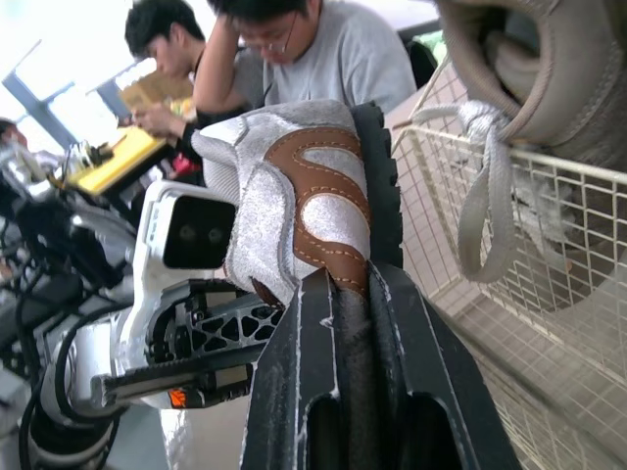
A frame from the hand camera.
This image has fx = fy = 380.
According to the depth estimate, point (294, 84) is 0.89 meters from the camera.
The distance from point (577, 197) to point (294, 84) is 0.82 meters.
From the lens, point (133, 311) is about 0.20 meters away.
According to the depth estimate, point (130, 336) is 0.19 meters from the camera.
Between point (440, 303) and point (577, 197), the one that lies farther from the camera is point (440, 303).
